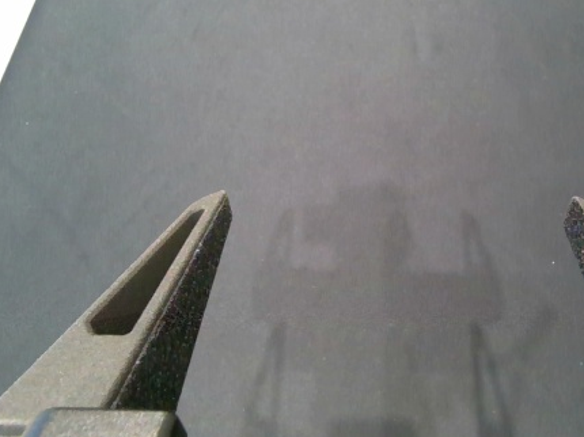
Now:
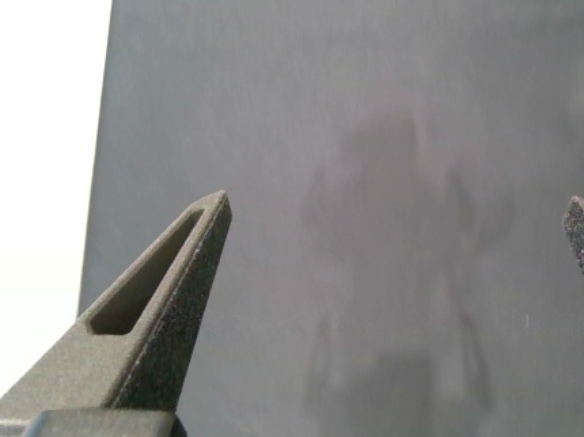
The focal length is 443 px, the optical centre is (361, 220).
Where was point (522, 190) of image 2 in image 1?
[543, 113]
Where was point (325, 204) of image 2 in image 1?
[302, 112]
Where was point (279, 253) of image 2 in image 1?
[238, 163]
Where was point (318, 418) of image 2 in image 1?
[265, 373]
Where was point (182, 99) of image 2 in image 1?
out of view
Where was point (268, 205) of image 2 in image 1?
[231, 110]
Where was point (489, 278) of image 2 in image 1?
[504, 208]
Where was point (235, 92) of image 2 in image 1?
out of view
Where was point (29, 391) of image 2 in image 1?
on the gripper
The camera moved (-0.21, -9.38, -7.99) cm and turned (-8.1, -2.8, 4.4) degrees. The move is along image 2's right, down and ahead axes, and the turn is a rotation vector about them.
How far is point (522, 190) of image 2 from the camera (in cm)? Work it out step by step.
Same point in image 1: (543, 113)
Lens distortion: small
Corrected for the turn = (543, 113) rotated by (8.1, 2.8, -4.4) degrees = (567, 25)
Parallax in y = 25 - 190 = -165 px
Pixels from centre = 25 - 220 = -195 px
Depth = (focal length · move down - pixels from centre · move ahead) / parallax = (443 · (-9.38) - (-195) · (-7.99)) / (-165) = (-4155.34 - 1558.05) / (-165) = -5713.39 / (-165) = 34.6 cm
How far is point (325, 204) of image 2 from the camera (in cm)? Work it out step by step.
Same point in image 1: (302, 112)
Lens distortion: small
Corrected for the turn = (302, 112) rotated by (8.1, 2.8, -4.4) degrees = (311, 48)
Parallax in y = 48 - 204 = -156 px
Pixels from centre = 48 - 220 = -172 px
Depth = (focal length · move down - pixels from centre · move ahead) / parallax = (443 · (-9.38) - (-172) · (-7.99)) / (-156) = (-4155.34 - 1374.28) / (-156) = -5529.62 / (-156) = 35.4 cm
